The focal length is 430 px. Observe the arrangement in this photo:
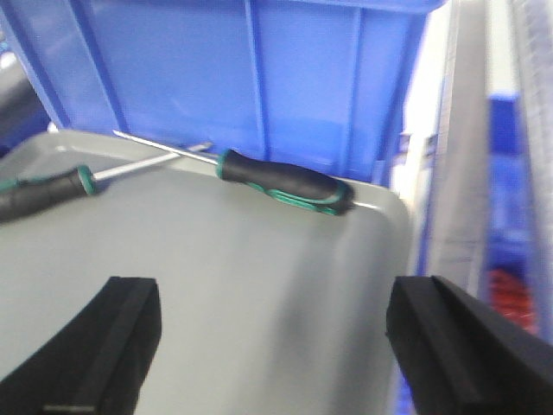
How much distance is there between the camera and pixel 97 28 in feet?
1.033

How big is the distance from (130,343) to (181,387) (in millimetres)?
187

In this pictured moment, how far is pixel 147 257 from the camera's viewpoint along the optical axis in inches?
12.24

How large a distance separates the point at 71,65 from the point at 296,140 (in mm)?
196

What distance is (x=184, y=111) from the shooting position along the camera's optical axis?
347 mm

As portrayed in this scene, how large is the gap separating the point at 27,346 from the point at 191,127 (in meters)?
0.194

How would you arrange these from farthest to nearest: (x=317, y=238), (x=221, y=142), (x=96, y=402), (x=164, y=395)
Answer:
1. (x=221, y=142)
2. (x=317, y=238)
3. (x=164, y=395)
4. (x=96, y=402)

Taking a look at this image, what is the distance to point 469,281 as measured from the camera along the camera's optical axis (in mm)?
264

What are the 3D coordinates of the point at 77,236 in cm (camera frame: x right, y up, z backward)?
(-15.1, -3.3, -32.8)

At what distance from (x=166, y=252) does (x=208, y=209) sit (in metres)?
0.048

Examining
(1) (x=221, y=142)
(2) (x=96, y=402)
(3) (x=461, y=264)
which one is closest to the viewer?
(2) (x=96, y=402)

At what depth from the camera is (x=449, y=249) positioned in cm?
28.0

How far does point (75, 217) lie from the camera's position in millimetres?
341

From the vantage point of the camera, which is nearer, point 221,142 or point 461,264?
point 461,264

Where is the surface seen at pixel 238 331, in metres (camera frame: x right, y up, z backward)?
(-0.023, -0.087, -0.269)

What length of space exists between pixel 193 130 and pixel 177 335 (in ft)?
0.553

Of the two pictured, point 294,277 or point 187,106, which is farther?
point 187,106

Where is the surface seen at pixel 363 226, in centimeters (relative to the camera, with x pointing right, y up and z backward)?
(6.5, -2.5, -32.0)

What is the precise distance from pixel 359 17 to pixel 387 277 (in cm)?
16.3

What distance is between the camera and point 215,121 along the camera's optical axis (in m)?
0.343

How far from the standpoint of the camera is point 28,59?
0.360 metres

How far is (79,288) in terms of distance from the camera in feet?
0.969

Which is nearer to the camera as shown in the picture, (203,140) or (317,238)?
(317,238)
